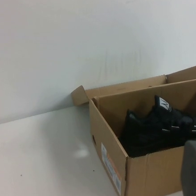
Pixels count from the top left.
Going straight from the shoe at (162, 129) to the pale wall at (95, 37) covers thirty centimetres.
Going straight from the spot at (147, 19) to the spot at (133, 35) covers five centimetres.
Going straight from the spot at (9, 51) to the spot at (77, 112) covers twenty-six centimetres.
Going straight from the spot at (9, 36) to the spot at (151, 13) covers thirty-eight centimetres.
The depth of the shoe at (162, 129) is fifty-nine centimetres.
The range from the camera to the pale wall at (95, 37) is seventy-two centimetres.
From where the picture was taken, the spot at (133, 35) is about seventy-six centimetres away.
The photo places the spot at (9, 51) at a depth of sixty-five centimetres.
